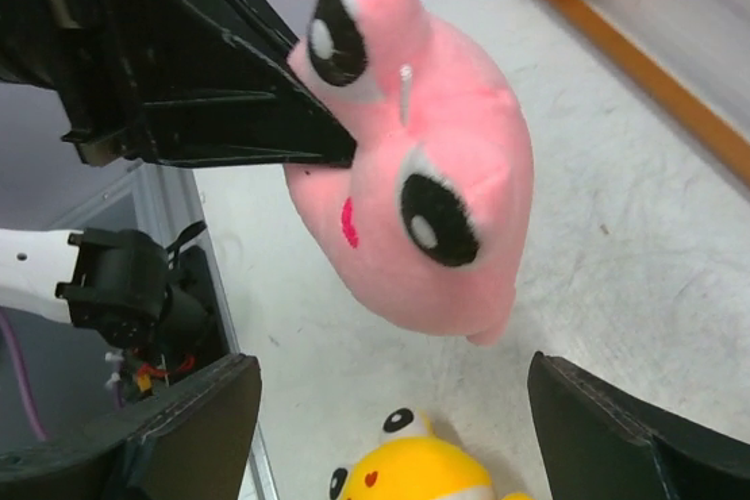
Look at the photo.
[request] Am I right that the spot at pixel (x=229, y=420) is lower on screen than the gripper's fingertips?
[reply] yes
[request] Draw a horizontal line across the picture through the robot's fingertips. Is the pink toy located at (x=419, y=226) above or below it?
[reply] above
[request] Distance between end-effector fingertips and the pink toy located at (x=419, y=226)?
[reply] about 3.8 cm
